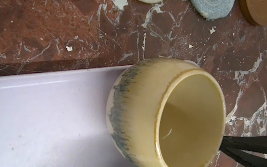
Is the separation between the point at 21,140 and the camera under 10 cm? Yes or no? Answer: no
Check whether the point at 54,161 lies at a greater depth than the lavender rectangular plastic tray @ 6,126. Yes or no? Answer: yes
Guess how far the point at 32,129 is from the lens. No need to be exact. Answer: 19 cm
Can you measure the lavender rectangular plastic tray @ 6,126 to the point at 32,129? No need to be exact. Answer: 2 cm
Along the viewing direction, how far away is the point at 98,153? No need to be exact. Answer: 23 cm
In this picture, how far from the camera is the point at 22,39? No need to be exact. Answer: 18 cm
